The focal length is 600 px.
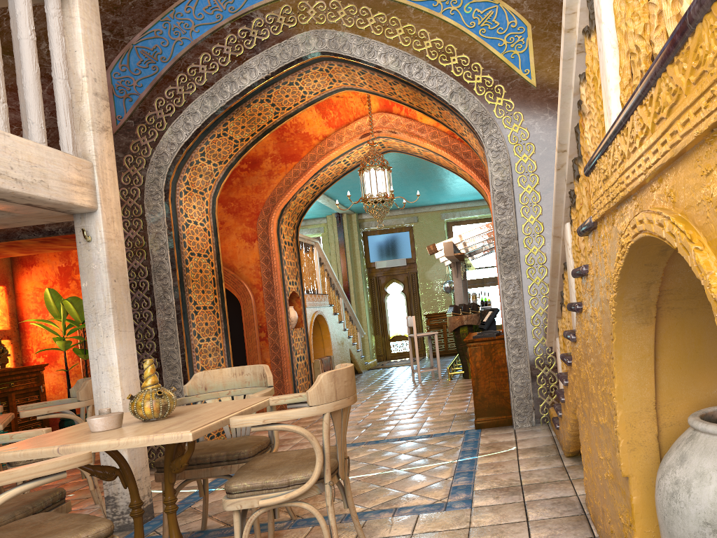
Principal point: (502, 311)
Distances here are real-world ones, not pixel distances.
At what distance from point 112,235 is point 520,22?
4600 mm

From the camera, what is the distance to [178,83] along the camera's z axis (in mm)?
6638

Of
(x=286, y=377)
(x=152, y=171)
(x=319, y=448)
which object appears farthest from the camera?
(x=286, y=377)

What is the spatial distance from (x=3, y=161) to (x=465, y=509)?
12.2 feet

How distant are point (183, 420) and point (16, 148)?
2270 millimetres

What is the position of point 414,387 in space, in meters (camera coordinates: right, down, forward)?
(-1.61, 1.41, 11.09)

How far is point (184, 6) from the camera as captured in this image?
662cm

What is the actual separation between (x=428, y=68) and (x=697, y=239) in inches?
236

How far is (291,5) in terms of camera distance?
6.63m

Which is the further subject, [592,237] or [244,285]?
[244,285]

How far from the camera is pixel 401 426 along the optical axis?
7473 mm

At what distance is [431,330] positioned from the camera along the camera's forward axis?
1712 cm

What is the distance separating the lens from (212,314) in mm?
7413

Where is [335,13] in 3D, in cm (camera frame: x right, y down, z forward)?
(-192, -332, 664)

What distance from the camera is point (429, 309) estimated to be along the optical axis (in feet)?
58.0

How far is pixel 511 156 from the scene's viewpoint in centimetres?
668

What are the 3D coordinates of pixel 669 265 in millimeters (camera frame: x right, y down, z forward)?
(589, -162, 2106)

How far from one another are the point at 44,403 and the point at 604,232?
535 centimetres

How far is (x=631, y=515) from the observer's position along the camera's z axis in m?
2.43

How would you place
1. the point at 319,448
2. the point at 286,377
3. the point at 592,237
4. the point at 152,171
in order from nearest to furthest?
the point at 592,237 → the point at 319,448 → the point at 152,171 → the point at 286,377

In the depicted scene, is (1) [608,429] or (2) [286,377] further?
(2) [286,377]

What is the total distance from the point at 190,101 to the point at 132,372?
3.45 m

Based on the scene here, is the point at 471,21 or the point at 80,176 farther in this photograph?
the point at 471,21
